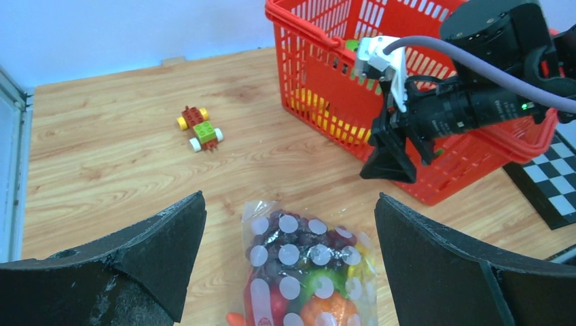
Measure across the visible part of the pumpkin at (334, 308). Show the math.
Physical size ~ 6.5 cm
Opposite edges: (301, 309), (356, 308)
Size in the image = sqrt((356 - 301)**2 + (309 - 308)**2) = 55 px
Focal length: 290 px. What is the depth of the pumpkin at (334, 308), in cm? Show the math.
Depth = focal length * physical size / size in the image = 290 * 6.5 / 55 = 34.3 cm
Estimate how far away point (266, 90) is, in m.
0.694
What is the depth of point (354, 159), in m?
0.606
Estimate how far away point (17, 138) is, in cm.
58.5
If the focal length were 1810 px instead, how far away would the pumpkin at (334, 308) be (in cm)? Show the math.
Depth = focal length * physical size / size in the image = 1810 * 6.5 / 55 = 213.9 cm
